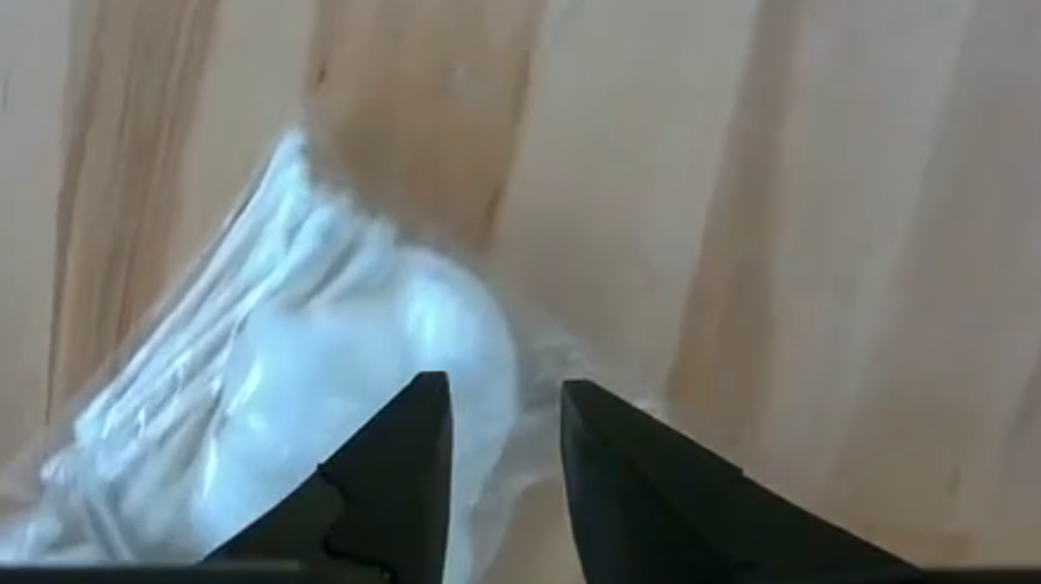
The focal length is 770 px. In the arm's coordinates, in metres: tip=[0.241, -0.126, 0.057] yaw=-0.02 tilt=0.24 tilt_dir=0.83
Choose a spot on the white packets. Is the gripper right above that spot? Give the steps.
White packets: pixel (410, 353)
Going straight down, the gripper lands at: (460, 343)
Error right in the picture ≈ -0.010 m
Error up in the picture ≈ -0.002 m
Picture right, in the arm's axes = (cos(yaw), sin(yaw)) = (cos(-0.02), sin(-0.02)) = (1.000, -0.020)
Picture up, in the arm's axes = (-sin(yaw), cos(yaw)) = (0.020, 1.000)
Move = error right * picture right + error up * picture up = -0.010 * (1.000, -0.020) + (-0.002) * (0.020, 1.000) = (-0.010, -0.002) m
New position = tip + move = (0.241, -0.126) + (-0.010, -0.002) = (0.231, -0.128) m
Distance to move = sqrt((-0.010)^2 + (-0.002)^2) = 0.010 m
Lined up (within 0.02 m)? 0.010 < 0.02, so yes
